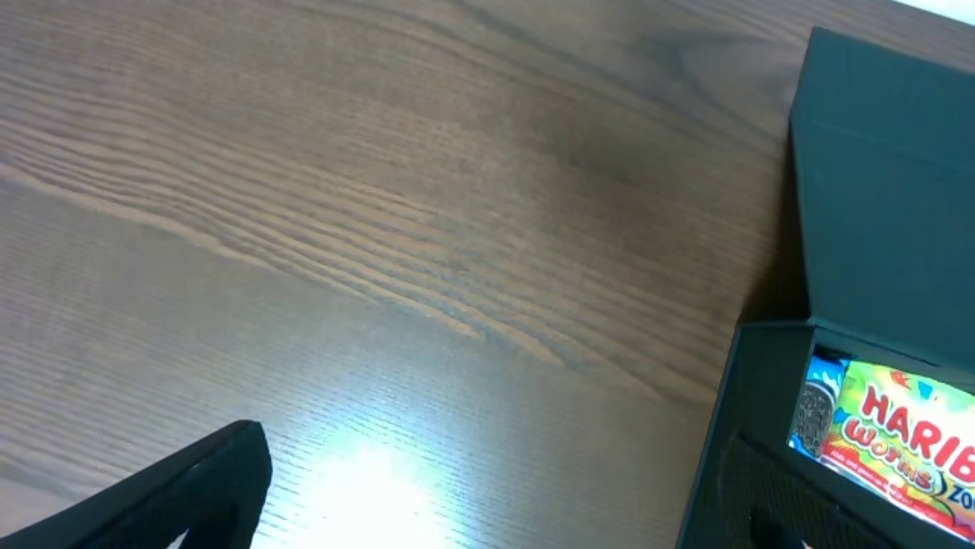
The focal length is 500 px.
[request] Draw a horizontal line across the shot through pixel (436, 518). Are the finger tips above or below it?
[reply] above
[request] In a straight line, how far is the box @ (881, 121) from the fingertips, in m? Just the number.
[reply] 0.440
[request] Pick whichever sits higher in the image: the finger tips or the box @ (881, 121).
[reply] the box @ (881, 121)
